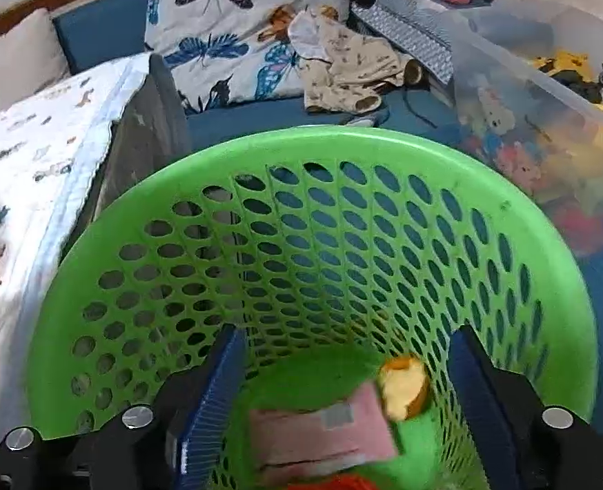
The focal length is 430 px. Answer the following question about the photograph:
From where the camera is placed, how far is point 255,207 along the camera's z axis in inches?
11.58

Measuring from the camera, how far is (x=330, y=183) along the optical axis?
0.283m

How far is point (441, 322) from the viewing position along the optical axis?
0.299 m

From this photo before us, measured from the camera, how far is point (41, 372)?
17.2 centimetres

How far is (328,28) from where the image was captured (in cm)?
99.4

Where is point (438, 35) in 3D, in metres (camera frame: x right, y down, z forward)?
(0.287, -0.451, 0.803)

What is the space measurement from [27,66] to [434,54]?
3.652 ft

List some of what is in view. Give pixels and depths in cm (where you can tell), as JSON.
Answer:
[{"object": "clear toy bin", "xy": [592, 112]}, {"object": "orange peel", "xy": [402, 386], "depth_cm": 33.4}, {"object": "pink packet", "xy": [319, 433], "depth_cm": 32.6}, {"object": "basket", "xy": [316, 167], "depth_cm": 27.7}]

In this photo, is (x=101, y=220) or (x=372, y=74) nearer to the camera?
(x=101, y=220)

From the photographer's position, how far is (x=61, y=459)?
7.1 centimetres

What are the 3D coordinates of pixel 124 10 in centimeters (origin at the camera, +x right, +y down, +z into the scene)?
(-54.8, -68.5, 105.3)

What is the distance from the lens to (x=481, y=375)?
8.7cm

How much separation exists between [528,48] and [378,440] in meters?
0.761

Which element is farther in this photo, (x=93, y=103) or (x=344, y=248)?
(x=93, y=103)

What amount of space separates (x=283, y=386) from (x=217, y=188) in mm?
207

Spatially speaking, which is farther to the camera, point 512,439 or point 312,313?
point 312,313

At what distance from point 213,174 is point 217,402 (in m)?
0.198

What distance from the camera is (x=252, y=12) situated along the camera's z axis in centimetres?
102.4
